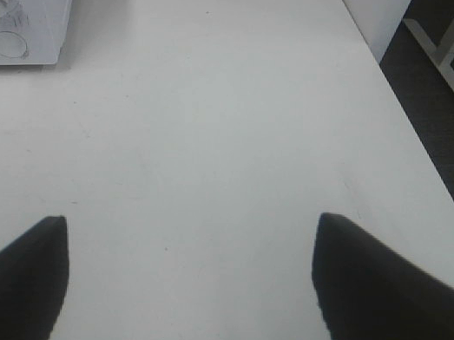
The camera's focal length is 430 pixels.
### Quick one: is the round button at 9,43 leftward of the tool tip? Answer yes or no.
Yes

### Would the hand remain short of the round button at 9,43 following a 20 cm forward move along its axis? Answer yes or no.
Yes

